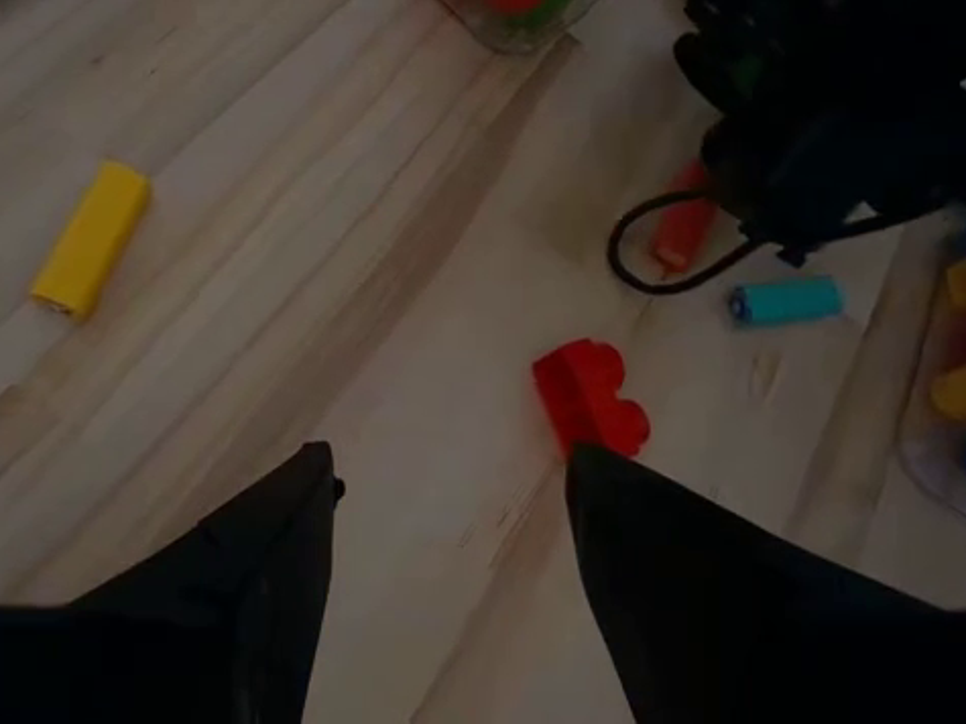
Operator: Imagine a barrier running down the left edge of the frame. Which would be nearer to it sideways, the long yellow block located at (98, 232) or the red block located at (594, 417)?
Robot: the long yellow block
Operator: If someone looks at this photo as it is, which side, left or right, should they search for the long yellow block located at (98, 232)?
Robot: left
